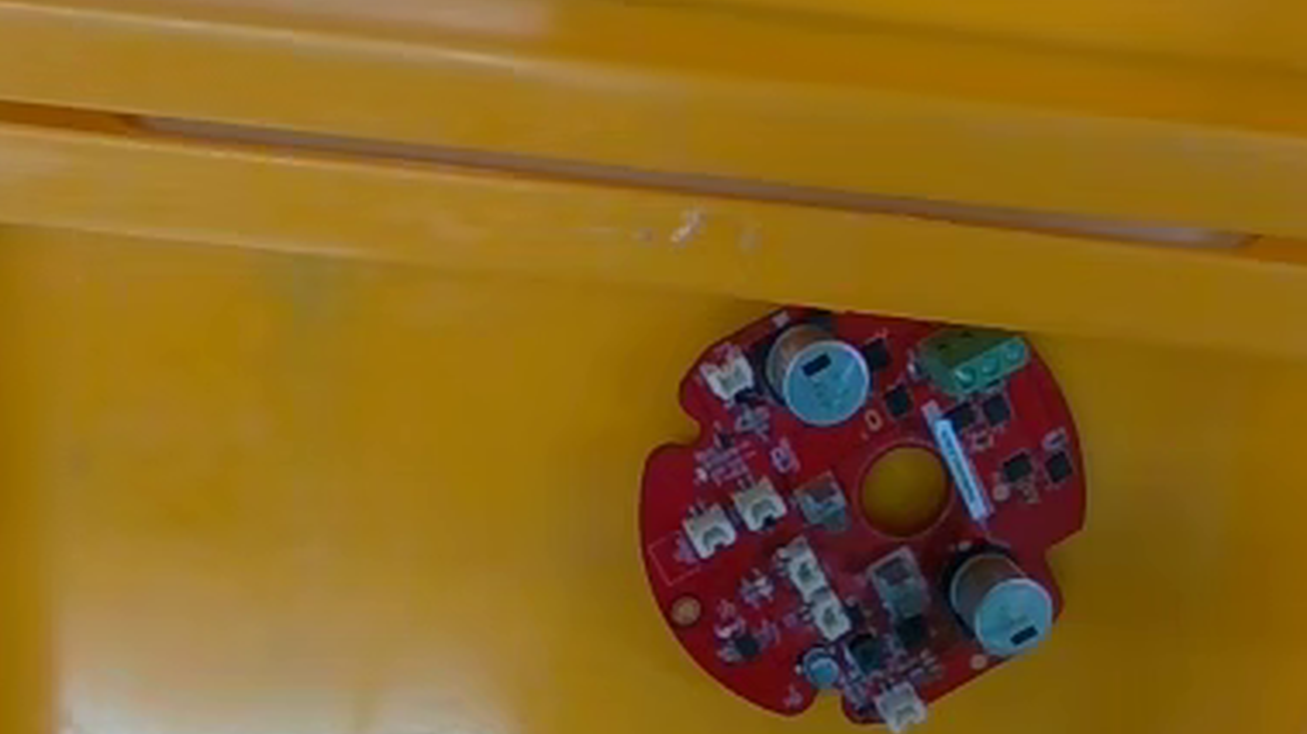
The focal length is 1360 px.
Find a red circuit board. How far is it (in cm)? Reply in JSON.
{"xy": [1022, 449], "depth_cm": 27.1}
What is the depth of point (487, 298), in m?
0.265
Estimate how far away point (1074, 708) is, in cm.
29.4
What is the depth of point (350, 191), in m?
0.194
